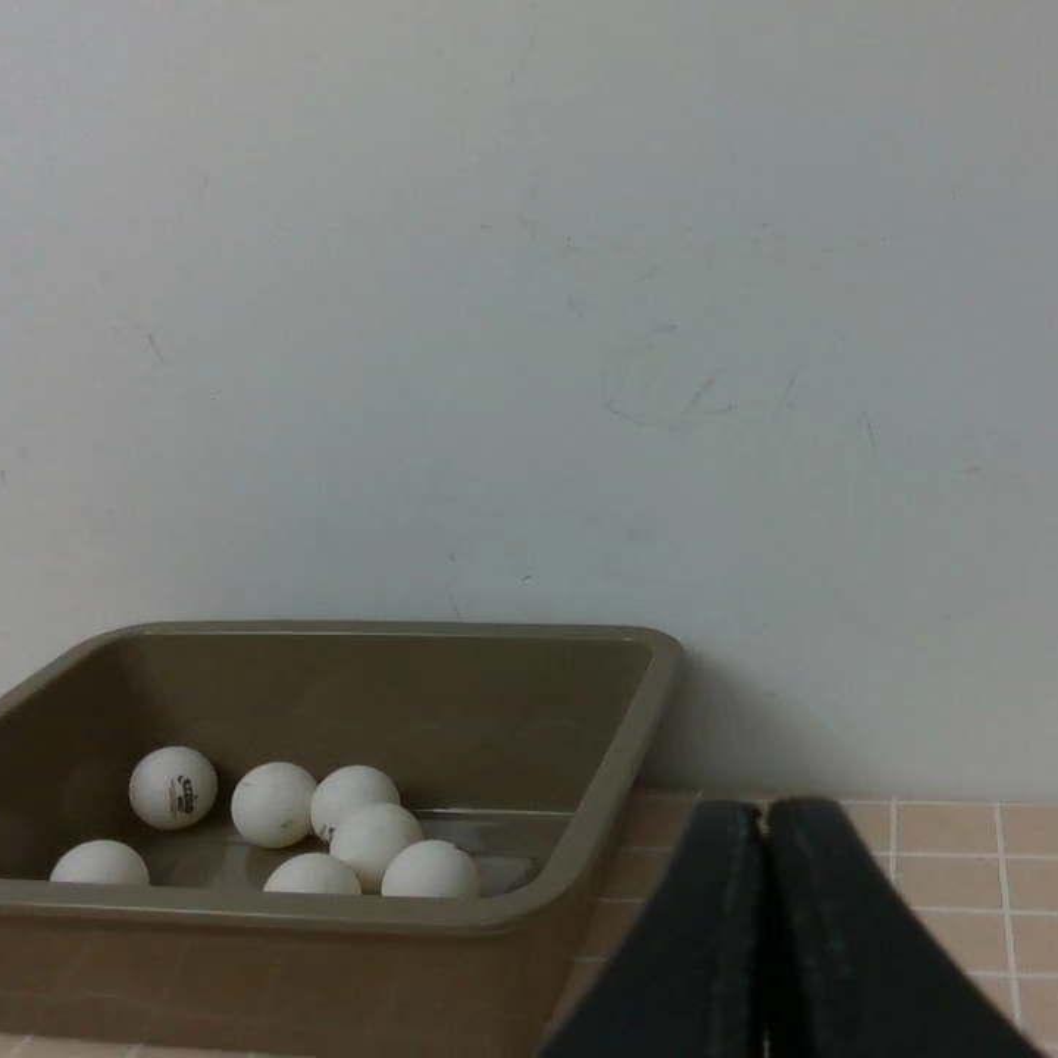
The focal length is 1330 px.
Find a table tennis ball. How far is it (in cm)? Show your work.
Position in the image: (271, 803)
Opposite edges: (264, 847), (279, 762)
Size in pixels = sqrt((279 - 264)^2 + (847 - 762)^2) = 86 px
True size ≈ 3.9 cm
Distance from the camera = focal length * true size / size in pixels = 1330 * 3.9 / 86 = 60.3 cm
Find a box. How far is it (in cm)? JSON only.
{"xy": [498, 714], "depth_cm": 64.1}
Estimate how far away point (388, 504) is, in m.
0.64
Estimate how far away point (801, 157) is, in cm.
54.2
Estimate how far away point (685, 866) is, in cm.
10.1
